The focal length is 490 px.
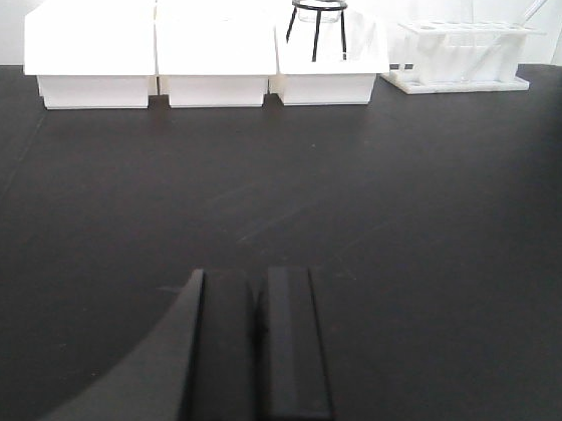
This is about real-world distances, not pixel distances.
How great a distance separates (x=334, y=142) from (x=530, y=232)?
23.1 cm

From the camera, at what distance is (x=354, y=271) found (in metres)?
0.388

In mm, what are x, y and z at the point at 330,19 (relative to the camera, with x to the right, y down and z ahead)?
(69, -267, 678)

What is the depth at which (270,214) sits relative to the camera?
0.448m

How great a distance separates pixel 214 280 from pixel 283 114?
0.571m

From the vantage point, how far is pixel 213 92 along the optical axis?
65.3 centimetres

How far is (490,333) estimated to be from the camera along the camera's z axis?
0.346 metres

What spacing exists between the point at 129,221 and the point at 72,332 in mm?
127

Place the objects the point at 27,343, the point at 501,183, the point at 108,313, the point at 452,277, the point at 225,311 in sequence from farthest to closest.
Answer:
the point at 501,183, the point at 452,277, the point at 108,313, the point at 27,343, the point at 225,311

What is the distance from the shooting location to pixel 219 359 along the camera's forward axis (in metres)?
0.085

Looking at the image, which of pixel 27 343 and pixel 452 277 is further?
pixel 452 277

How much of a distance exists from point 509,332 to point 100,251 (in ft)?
0.982

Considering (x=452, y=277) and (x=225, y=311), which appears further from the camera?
(x=452, y=277)

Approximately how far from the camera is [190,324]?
0.091 metres

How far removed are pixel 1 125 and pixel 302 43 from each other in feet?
1.345

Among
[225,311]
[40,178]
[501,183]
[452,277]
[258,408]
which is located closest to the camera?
[258,408]

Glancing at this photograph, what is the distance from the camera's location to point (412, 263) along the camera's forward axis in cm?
40.3

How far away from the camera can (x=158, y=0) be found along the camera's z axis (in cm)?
75.7

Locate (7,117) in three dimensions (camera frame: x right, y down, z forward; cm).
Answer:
(-33.6, -11.4, 58.8)

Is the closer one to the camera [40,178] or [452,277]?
[452,277]

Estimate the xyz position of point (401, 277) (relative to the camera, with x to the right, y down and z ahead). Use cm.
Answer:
(9.2, 5.1, 38.7)

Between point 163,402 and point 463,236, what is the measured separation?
41.1cm

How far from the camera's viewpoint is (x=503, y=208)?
19.16 inches
